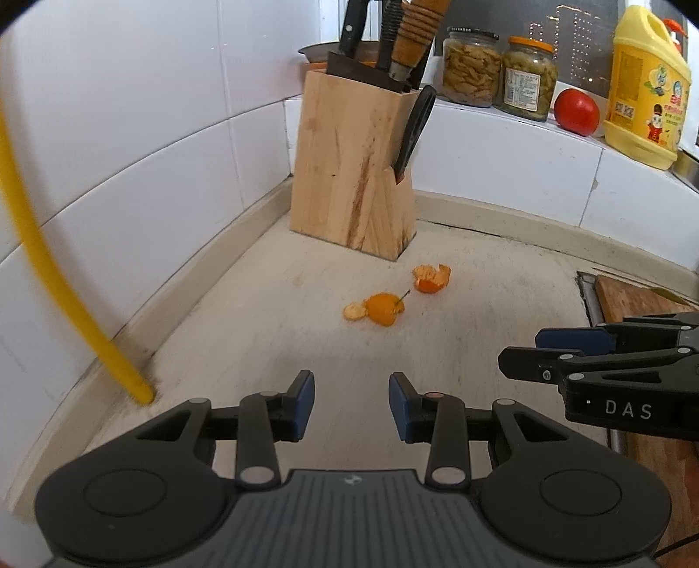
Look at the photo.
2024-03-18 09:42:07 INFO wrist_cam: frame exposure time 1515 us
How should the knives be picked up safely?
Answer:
By the handles, slowly
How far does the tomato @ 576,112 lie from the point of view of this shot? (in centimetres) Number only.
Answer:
29.8
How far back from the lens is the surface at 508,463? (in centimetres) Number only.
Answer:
6.0
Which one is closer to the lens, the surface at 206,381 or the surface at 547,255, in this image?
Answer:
surface at 206,381
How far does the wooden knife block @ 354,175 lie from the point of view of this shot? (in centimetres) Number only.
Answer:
33.4
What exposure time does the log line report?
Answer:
1515 us
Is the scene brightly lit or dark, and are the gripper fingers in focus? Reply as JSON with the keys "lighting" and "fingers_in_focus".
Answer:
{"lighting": "bright", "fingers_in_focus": true}
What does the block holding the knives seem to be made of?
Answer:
It seems to be made of light-coloured wood.
